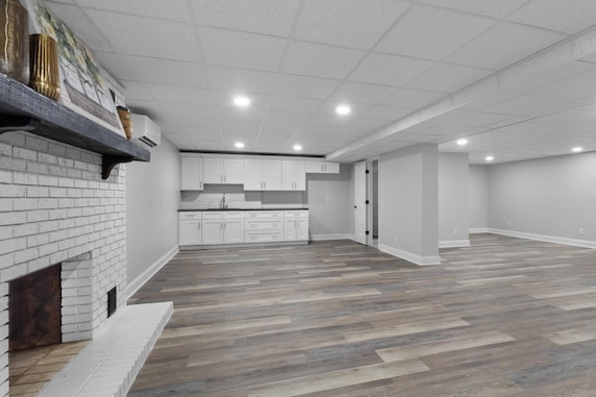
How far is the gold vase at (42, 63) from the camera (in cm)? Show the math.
Opposite edges: (43, 33), (45, 96)
True span ≈ 30.1 cm
Span in the image = √((45 − 43)² + (96 − 33)²) = 63 px
Focal length ≈ 300 px
Distance = focal length × true span / span in the image = 300 × 30.1 / 63 = 143.3 cm
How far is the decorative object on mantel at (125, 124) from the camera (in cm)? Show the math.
Opposite edges: (119, 105), (131, 139)
True span ≈ 31.4 cm
Span in the image = √((131 − 119)² + (139 − 105)²) = 36 px
Distance = focal length × true span / span in the image = 300 × 31.4 / 36 = 261.7 cm
